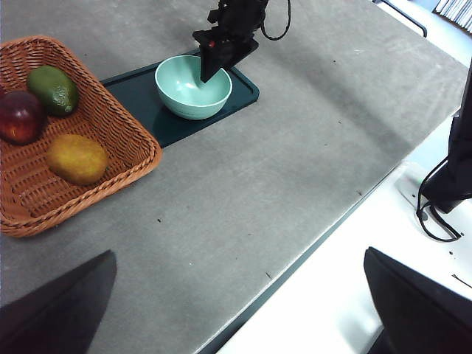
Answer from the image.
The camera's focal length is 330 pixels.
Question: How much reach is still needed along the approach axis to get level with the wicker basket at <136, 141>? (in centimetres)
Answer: 32.3 cm.

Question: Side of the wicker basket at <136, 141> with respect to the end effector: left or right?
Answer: Left.

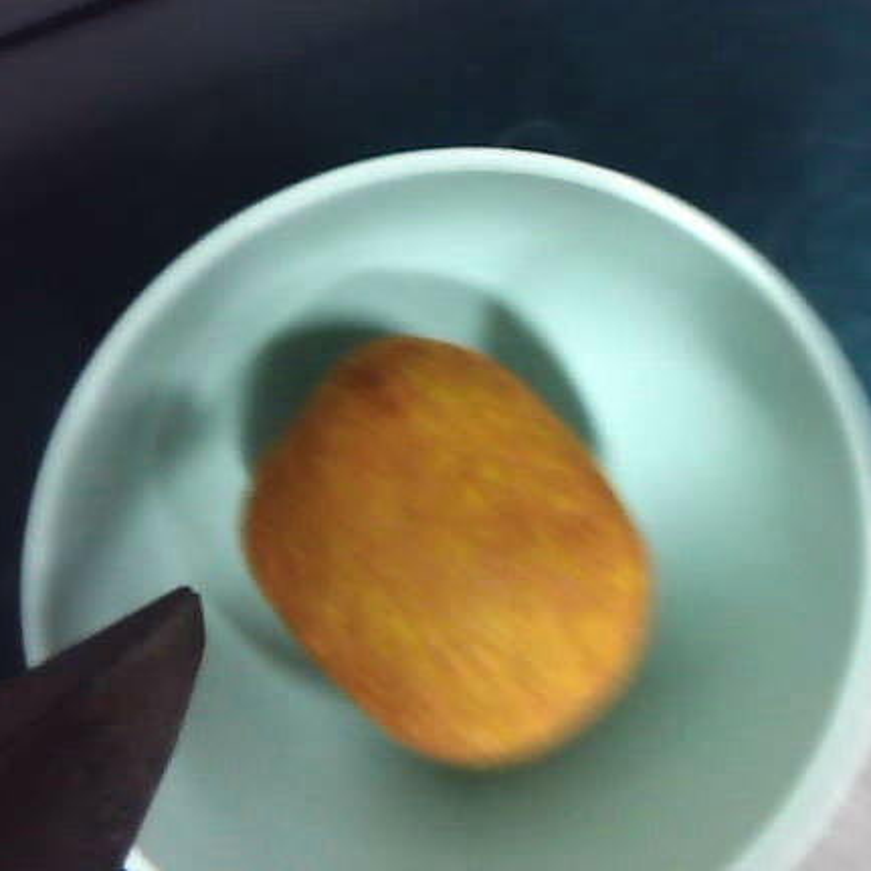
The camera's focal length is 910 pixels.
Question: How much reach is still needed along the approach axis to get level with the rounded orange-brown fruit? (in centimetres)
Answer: 1.8 cm.

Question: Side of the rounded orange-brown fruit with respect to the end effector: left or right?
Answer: Left.

